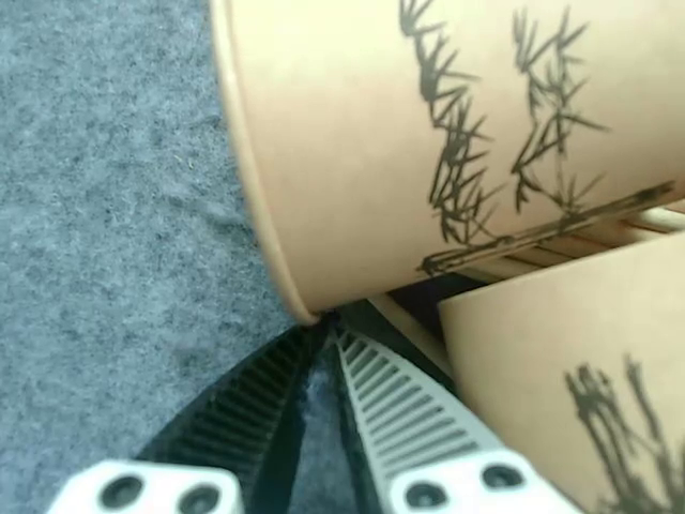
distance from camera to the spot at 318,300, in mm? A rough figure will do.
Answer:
Looks like 88 millimetres.
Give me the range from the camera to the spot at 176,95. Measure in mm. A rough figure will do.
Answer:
It's 147 millimetres away.
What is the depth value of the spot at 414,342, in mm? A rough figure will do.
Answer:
The camera is 129 millimetres from the spot at 414,342.
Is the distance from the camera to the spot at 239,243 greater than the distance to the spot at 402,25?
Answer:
yes
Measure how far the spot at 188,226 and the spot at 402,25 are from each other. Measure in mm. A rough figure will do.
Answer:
93 millimetres
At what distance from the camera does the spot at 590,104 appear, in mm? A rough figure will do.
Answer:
I'd say 74 millimetres.
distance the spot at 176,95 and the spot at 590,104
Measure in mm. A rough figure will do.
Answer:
My estimate is 117 millimetres.
